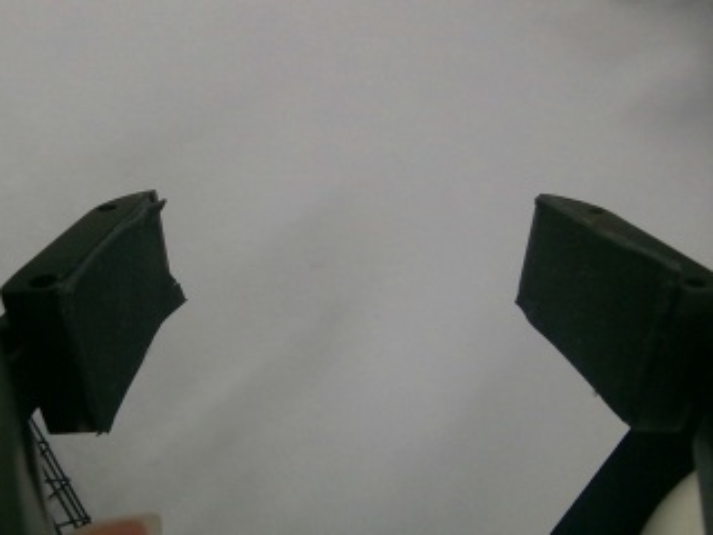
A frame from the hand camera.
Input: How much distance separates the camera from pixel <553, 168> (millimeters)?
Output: 246
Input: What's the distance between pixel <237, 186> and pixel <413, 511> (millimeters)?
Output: 140
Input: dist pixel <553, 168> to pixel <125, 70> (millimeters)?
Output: 207
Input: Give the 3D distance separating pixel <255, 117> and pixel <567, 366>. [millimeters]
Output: 170
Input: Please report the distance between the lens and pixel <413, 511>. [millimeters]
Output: 167
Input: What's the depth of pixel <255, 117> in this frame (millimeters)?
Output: 214
